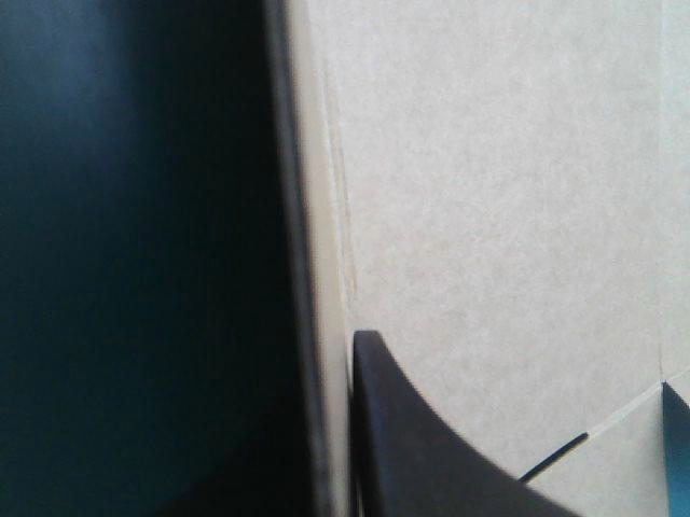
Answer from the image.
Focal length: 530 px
Point (442, 205) and the board at (485, 214) are 2.0 cm apart.
Of point (25, 152) and the board at (485, 214), the shallower in depth is point (25, 152).
Point (382, 492) is at a depth of 6.2 cm.
Comparing point (442, 205) and point (404, 417), the more distant object is point (442, 205).
The depth of point (599, 458) is 25.4 cm.
Seen from the camera, point (439, 241) lies at a depth of 20.6 cm.
